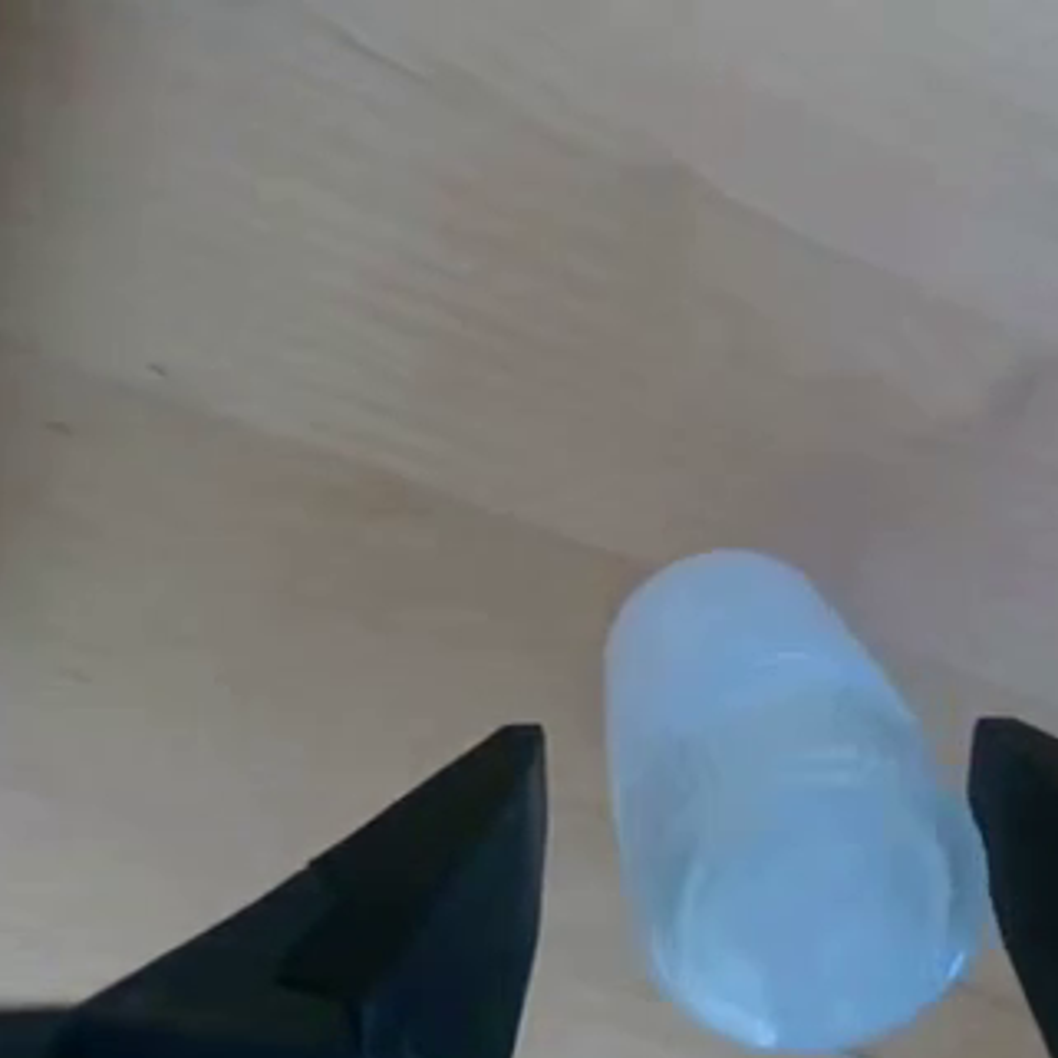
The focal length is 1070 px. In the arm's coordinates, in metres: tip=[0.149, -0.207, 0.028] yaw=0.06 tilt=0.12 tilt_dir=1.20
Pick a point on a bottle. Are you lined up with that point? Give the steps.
Bottle: pixel (799, 842)
Spot straight below the gripper: (769, 762)
Gap right in the image: about 0.000 m
Gap up in the image: about -0.001 m
Image right, in the arm's axes = (cos(yaw), sin(yaw)) = (cos(0.06), sin(0.06)) = (0.998, 0.060)
Image up, in the arm's axes = (-sin(yaw), cos(yaw)) = (-0.060, 0.998)
Move = gap right * image right + gap up * image up = 0.000 * (0.998, 0.060) + (-0.001) * (-0.060, 0.998) = (0.000, -0.001) m
New position = tip + move = (0.149, -0.207) + (0.000, -0.001) = (0.149, -0.208) m
Distance to move = sqrt(0.000^2 + (-0.001)^2) = 0.001 m
Lined up (within 0.02 m)? 0.001 < 0.02, so yes
